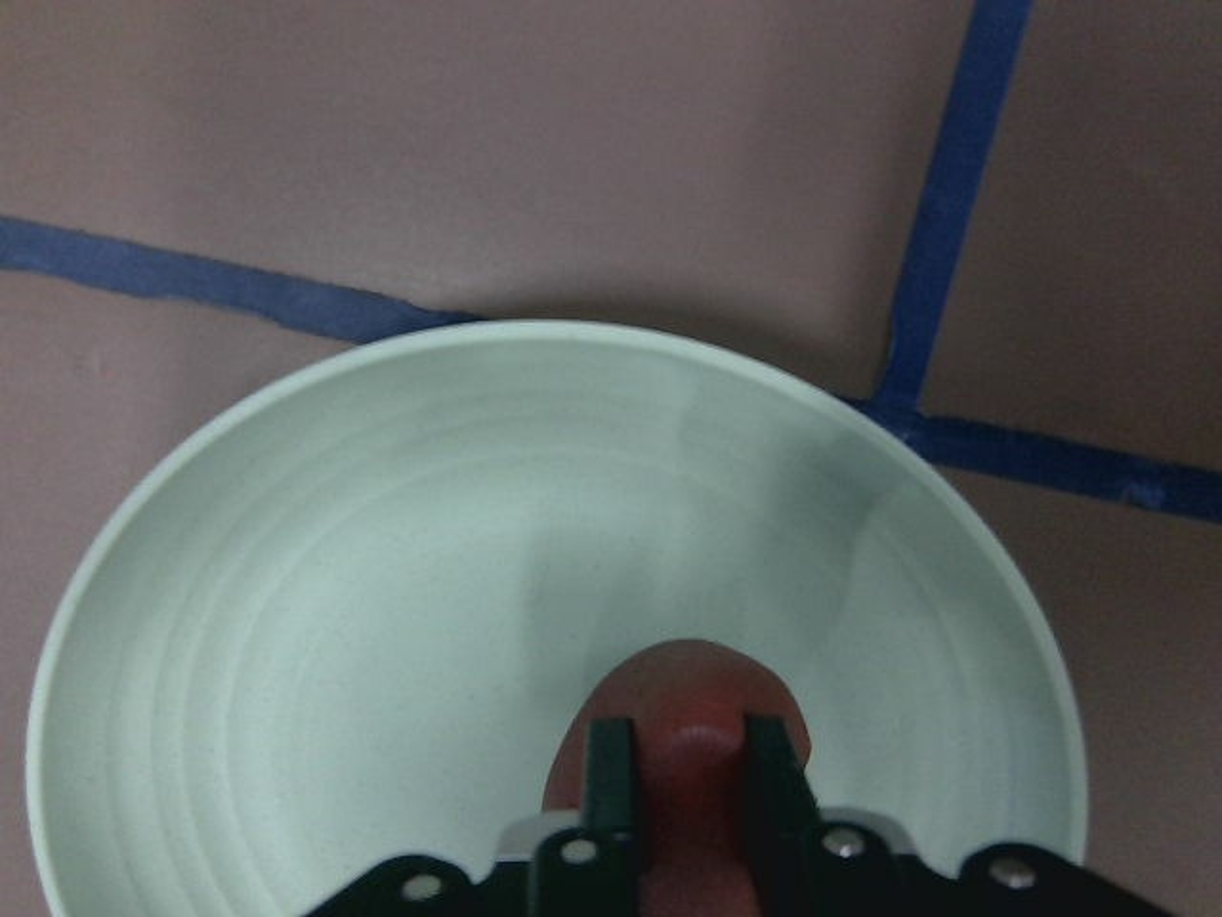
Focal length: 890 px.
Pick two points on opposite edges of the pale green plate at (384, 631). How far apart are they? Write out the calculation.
Real size: about 17.5 cm
Edges: (46, 642), (1022, 577)
Size in pixels = sqrt((1022 - 46)^2 + (642 - 577)^2) = 978 px
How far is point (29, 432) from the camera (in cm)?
17.9
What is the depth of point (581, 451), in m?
0.17
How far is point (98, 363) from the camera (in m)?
0.17
